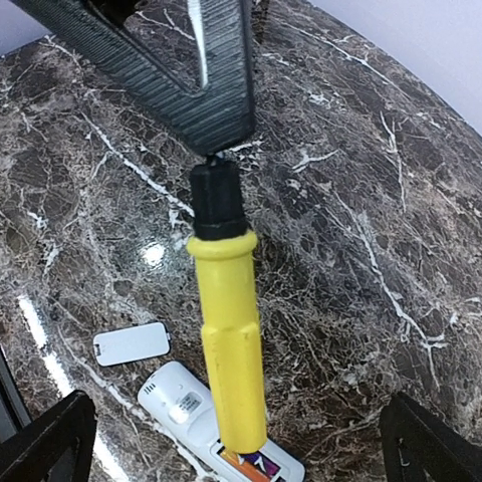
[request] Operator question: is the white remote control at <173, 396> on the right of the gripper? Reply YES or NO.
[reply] NO
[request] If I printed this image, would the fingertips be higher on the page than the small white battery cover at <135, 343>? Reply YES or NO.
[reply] NO
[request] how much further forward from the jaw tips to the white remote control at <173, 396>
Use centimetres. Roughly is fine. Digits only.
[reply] 10
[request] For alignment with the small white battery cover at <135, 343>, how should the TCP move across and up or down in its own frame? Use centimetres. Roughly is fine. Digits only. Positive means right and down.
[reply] [-8, 10]
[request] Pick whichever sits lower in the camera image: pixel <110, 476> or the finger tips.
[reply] pixel <110, 476>
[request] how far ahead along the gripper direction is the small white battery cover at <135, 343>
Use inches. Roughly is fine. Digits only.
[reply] 5
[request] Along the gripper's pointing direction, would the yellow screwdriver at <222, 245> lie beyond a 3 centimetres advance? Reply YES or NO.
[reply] NO
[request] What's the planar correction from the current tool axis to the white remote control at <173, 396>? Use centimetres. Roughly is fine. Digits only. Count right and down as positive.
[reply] [-5, 11]
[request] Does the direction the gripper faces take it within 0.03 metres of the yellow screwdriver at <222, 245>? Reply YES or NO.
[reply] NO
